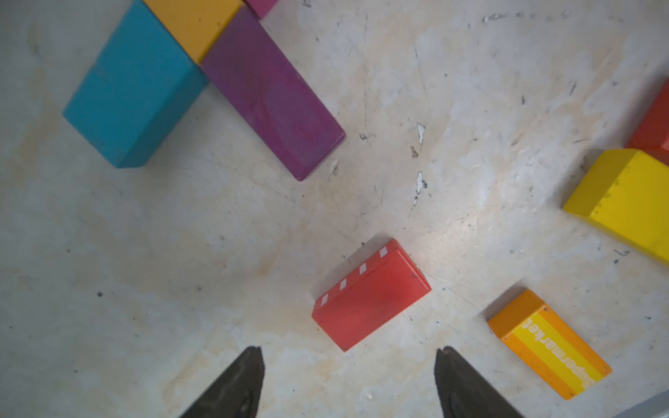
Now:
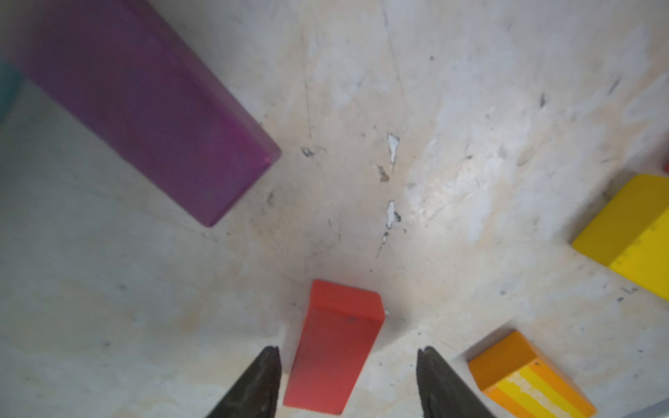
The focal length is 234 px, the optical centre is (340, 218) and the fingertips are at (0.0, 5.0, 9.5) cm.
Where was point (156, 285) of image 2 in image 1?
[246, 237]
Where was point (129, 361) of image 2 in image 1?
[212, 305]
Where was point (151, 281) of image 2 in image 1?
[243, 233]
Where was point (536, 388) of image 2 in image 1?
[548, 337]
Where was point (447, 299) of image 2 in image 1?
[465, 256]
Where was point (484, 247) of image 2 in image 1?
[492, 210]
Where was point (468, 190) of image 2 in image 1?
[476, 164]
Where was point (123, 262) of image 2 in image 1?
[227, 217]
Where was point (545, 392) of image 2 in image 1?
[558, 342]
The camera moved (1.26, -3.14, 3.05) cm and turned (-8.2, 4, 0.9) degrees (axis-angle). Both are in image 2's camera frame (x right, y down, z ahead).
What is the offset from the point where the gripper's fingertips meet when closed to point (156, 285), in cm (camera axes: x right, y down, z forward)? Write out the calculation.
Match in image 1: (246, 237)
Lens distortion: small
Without the rotation = (246, 237) rotated by (8.2, -4, -0.9) degrees = (227, 205)
Parallax in y = 205 - 285 = -80 px
Pixels from centre = 205 - 218 = -13 px
Depth = (focal length · move down - pixels from centre · move ahead) / parallax = (234 · (-3.14) - (-13) · 3.05) / (-80) = (-734.76 - (-39.65)) / (-80) = -695.11 / (-80) = 8.7 cm
Right of the camera ≈ -6.9 cm
Down from the camera ≈ 2.3 cm
Offset = (right, down, depth) - fingertips = (-6.9, 2.3, 8.7) - (0.0, 5.0, 9.5) = (-6.9, -2.7, -0.8) cm
If I closed now, would that point be between the fingertips? no
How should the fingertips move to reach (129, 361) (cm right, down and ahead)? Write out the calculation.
Match in image 1: (212, 305)
Lens distortion: small
Without the rotation = (212, 305) rotated by (8.2, -4, -0.9) degrees = (197, 273)
Parallax in y = 273 - 361 = -88 px
Pixels from centre = 273 - 218 = 55 px
Depth = (focal length · move down - pixels from centre · move ahead) / parallax = (234 · (-3.14) - 55 · 3.05) / (-88) = (-734.76 - 167.75) / (-88) = -902.51 / (-88) = 10.3 cm
Right of the camera ≈ -9.4 cm
Down from the camera ≈ 5.9 cm
Offset = (right, down, depth) - fingertips = (-9.4, 5.9, 10.3) - (0.0, 5.0, 9.5) = (-9.4, 0.9, 0.8) cm
If I closed now, would that point be between the fingertips? no
